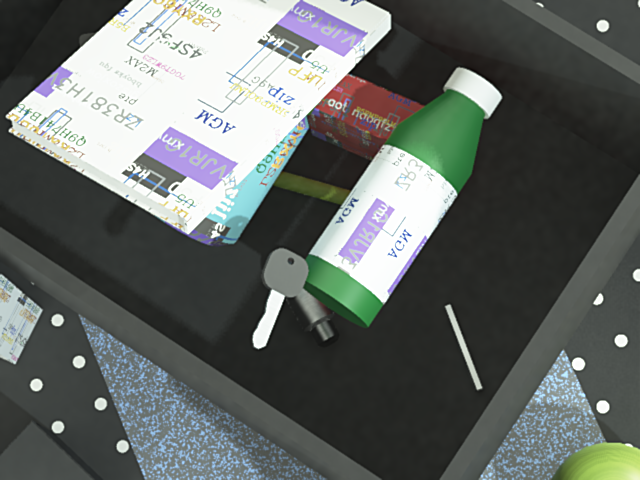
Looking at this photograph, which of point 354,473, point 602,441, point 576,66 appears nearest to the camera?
point 354,473

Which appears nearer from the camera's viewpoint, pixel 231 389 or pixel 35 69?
pixel 231 389

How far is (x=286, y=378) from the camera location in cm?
125.4

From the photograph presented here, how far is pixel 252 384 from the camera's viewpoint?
1.254m

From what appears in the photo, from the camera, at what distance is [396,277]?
1156 millimetres

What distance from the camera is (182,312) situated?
1266 millimetres

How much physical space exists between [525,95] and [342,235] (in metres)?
0.177

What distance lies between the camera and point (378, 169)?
1159 millimetres

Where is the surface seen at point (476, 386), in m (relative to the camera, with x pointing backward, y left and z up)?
(-1.240, -0.091, -0.085)

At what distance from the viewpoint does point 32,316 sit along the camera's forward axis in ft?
4.134

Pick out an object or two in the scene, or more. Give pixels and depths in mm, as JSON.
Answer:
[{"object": "bottle", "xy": [399, 200], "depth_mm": 1148}, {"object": "book", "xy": [193, 94], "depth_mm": 1126}]

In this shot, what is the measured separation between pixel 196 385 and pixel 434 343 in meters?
0.155

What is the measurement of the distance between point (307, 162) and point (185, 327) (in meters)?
0.123

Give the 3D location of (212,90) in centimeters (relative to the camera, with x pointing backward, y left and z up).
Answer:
(-112.7, 5.7, 7.9)

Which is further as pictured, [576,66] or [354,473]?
[576,66]

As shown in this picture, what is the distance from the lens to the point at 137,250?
1.275m

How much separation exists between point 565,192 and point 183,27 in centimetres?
25.9

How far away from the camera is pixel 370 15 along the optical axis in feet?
3.803
